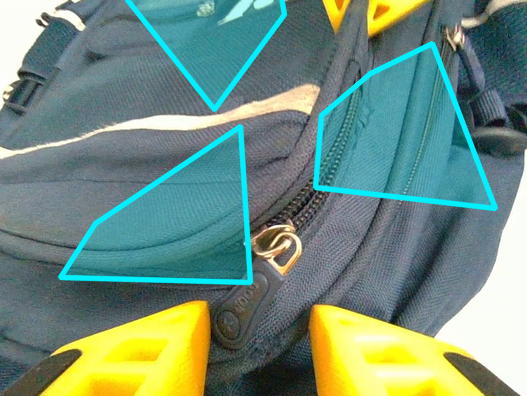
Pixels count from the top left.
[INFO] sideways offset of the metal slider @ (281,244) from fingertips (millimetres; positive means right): +6
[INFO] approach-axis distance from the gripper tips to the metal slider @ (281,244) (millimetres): 8
